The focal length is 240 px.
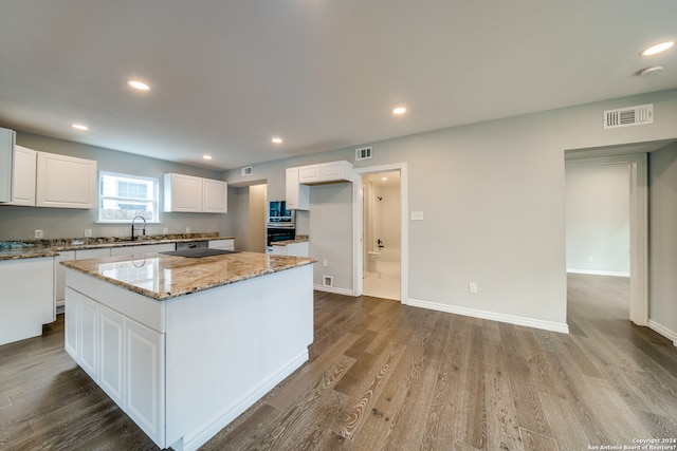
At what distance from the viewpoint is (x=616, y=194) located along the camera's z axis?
16.7 ft

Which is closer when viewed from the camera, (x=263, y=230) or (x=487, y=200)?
(x=487, y=200)

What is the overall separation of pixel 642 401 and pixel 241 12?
367 centimetres

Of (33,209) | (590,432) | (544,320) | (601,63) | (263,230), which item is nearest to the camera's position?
(590,432)

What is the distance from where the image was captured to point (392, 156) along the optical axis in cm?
362

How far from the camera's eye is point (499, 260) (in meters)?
2.97

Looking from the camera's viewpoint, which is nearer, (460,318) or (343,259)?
(460,318)

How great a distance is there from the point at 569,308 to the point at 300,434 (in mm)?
3948

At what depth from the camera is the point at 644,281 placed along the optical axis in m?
2.72

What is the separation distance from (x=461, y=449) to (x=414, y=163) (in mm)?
3084

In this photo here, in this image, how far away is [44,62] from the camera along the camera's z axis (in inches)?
74.9

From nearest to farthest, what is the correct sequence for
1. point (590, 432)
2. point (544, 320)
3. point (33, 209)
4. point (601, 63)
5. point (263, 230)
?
point (590, 432) < point (601, 63) < point (544, 320) < point (33, 209) < point (263, 230)

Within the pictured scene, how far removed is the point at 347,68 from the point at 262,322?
7.01 feet

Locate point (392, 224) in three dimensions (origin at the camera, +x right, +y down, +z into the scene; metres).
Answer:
(1.80, -0.03, 7.82)

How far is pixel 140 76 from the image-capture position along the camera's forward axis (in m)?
2.08

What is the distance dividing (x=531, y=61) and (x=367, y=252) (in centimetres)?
456

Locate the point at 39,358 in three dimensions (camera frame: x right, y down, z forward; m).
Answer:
(-2.69, 1.20, 2.13)

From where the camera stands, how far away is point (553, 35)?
5.34 feet

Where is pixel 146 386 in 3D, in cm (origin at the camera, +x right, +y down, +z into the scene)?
(-102, 85, 125)

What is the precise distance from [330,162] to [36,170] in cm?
402

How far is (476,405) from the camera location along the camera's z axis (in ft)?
5.27

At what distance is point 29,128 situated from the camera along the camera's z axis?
10.5ft
